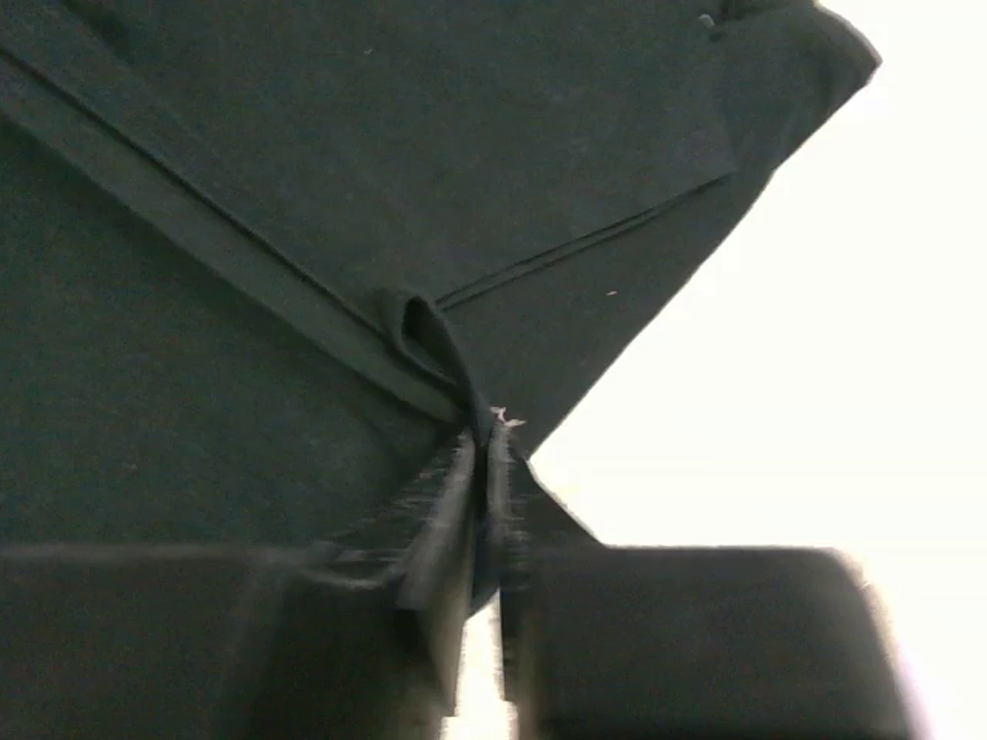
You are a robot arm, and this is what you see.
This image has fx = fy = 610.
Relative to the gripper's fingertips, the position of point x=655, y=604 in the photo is lower.
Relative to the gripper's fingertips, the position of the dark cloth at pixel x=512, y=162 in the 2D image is higher.
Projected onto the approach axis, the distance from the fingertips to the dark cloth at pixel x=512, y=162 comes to 4.6 inches.
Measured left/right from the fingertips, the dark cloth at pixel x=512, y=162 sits 0.3 inches right.
